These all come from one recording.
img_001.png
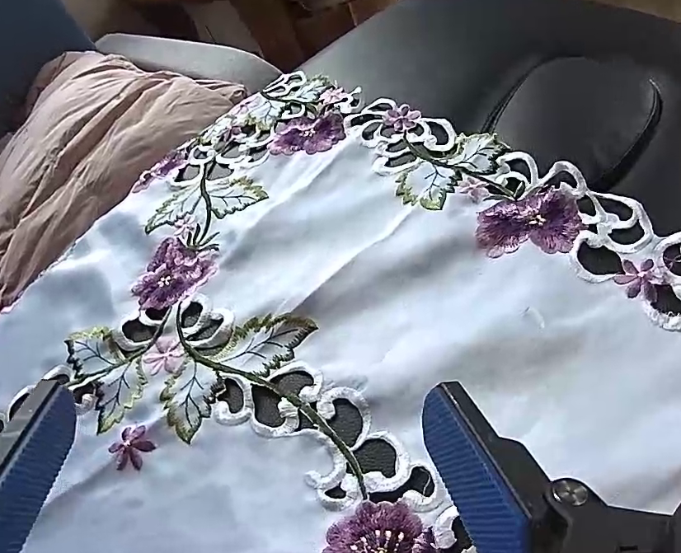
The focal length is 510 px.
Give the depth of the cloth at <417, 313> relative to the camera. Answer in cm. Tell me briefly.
Depth: 25.6 centimeters.

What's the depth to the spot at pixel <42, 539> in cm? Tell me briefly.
Somewhere near 22.4 centimeters.

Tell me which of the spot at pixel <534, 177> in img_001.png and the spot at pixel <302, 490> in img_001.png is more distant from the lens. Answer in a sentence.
The spot at pixel <534, 177> in img_001.png sits farther back.

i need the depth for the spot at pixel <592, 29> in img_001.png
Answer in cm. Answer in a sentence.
The depth is 36.8 centimeters.

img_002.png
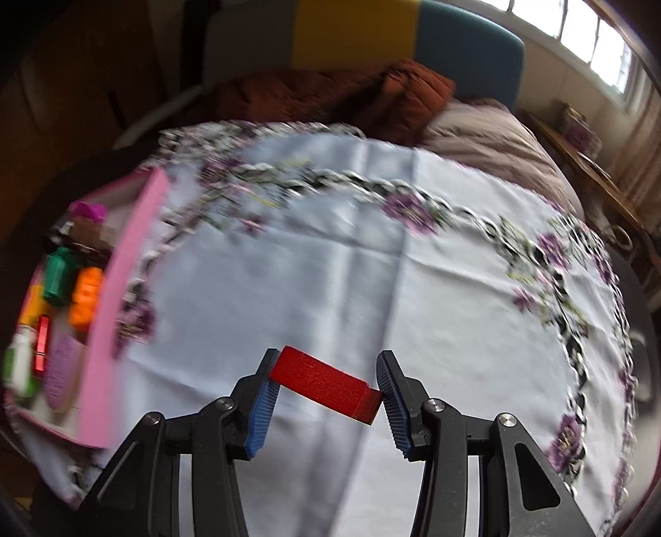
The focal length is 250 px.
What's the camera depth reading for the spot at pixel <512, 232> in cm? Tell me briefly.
Approximately 23.9 centimeters.

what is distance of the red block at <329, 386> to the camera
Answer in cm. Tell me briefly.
Roughly 9.2 centimeters.

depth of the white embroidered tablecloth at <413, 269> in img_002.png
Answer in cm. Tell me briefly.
Roughly 20.4 centimeters from the viewpoint.

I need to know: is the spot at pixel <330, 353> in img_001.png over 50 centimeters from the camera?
No.

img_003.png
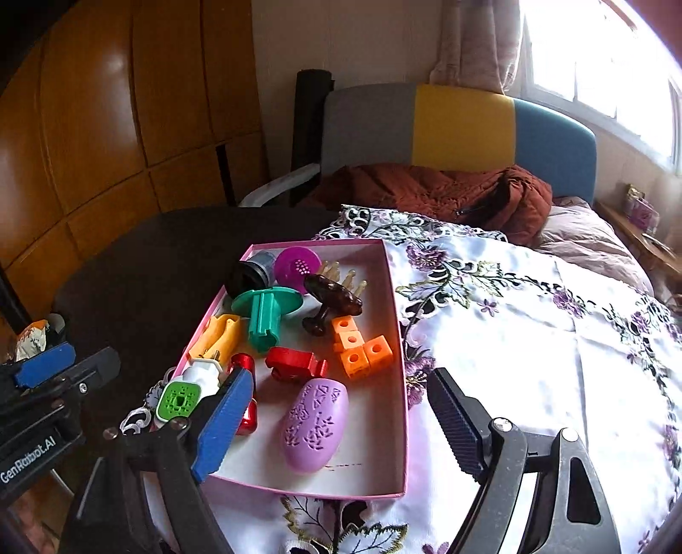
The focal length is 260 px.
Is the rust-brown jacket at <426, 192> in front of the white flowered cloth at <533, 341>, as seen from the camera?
No.

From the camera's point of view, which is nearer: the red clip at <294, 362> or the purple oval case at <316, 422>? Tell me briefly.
Going with the purple oval case.

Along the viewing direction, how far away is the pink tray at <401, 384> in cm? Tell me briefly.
Maybe 18.3 centimeters.

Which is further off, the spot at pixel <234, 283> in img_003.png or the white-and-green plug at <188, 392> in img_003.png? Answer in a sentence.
I'd go with the spot at pixel <234, 283> in img_003.png.

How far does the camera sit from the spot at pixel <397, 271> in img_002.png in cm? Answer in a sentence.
I'd say 20.2 centimeters.

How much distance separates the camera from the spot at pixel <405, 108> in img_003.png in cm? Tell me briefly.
75.9 centimeters.

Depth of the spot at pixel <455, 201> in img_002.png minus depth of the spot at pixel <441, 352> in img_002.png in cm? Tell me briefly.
8.7 centimeters behind.

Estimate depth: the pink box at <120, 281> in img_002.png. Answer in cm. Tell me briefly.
16.8 centimeters or so.

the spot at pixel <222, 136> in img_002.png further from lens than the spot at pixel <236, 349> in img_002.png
Yes.

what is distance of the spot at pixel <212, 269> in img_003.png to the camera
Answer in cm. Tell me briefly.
Roughly 38.4 centimeters.

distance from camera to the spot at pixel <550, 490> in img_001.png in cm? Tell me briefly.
7.9 centimeters from the camera.

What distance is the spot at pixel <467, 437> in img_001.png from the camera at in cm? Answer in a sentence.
It's roughly 9.8 centimeters from the lens.

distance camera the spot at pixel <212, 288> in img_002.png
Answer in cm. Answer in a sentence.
The spot at pixel <212, 288> in img_002.png sits about 18.5 centimeters away.

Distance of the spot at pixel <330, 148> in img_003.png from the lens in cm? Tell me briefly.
94.4 centimeters from the camera.

